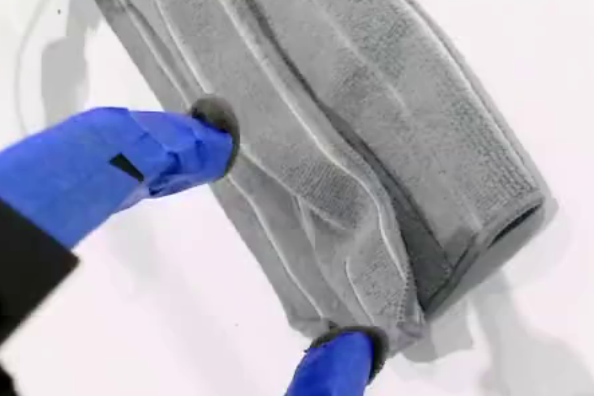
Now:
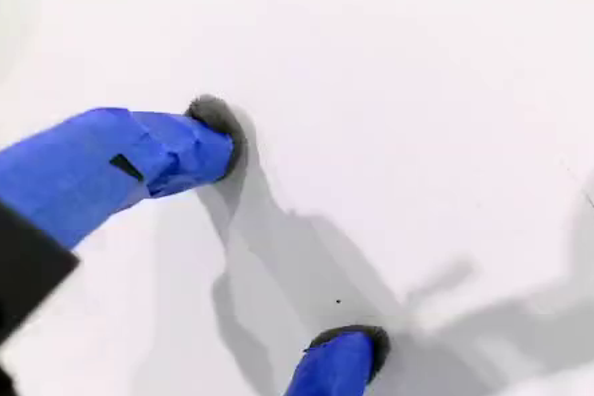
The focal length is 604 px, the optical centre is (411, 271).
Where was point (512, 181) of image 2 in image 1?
[588, 146]
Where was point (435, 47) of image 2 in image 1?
[548, 77]
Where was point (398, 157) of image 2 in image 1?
[524, 138]
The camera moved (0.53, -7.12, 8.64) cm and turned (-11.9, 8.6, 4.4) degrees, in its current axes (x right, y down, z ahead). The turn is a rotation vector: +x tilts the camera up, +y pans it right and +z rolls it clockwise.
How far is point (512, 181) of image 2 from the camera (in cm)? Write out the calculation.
Same point in image 1: (588, 146)
Lens distortion: small
With the camera's turn undone = (588, 146) rotated by (11.9, -8.6, -4.4) degrees = (486, 3)
Disparity in y = 3 - 181 = -178 px
Pixels from centre = 3 - 271 = -268 px
Depth = (focal length * move down - pixels from centre * move ahead) / disparity = (604 * (-7.12) - (-268) * 8.64) / (-178) = (-4300.48 - (-2315.52)) / (-178) = -1984.96 / (-178) = 11.2 cm
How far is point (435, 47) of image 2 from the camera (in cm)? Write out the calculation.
Same point in image 1: (548, 77)
Lens distortion: small
With the camera's turn undone = (548, 77) rotated by (11.9, -8.6, -4.4) degrees = (442, -75)
Disparity in y = -75 - 47 = -122 px
Pixels from centre = -75 - 271 = -346 px
Depth = (focal length * move down - pixels from centre * move ahead) / disparity = (604 * (-7.12) - (-346) * 8.64) / (-122) = (-4300.48 - (-2989.44)) / (-122) = -1311.04 / (-122) = 10.7 cm
